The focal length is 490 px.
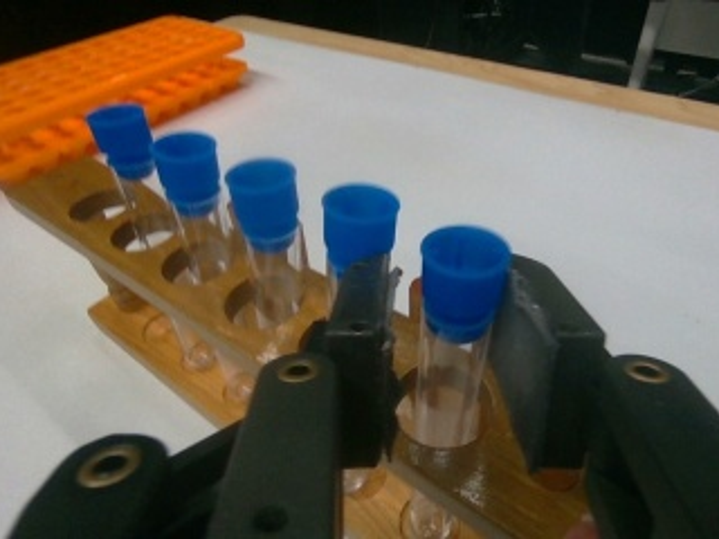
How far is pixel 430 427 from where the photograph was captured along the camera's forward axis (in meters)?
0.091

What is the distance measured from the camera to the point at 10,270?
0.305 meters

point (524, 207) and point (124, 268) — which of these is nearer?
point (124, 268)

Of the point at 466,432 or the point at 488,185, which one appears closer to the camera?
the point at 466,432

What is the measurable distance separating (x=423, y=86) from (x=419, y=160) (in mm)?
133

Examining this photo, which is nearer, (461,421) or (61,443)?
(461,421)

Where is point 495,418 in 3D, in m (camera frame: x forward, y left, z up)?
(0.094, -0.027, -0.029)

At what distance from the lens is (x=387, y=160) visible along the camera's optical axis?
36.0 cm

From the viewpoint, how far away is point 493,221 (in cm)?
29.4

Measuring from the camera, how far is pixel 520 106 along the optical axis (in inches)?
16.01

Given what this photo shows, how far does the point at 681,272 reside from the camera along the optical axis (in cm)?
24.7

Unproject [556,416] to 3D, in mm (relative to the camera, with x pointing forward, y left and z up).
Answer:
(71, -29, -22)

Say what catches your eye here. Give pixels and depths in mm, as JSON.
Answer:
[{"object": "end tube", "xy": [459, 326], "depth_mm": 79}, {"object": "wooden rack", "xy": [142, 288], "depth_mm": 153}]

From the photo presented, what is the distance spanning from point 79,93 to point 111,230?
0.888 feet

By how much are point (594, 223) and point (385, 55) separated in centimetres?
38.4

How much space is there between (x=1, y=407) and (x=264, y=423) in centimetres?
23.0

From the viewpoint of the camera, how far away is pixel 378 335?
0.074 meters

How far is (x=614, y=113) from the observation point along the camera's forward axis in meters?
0.383
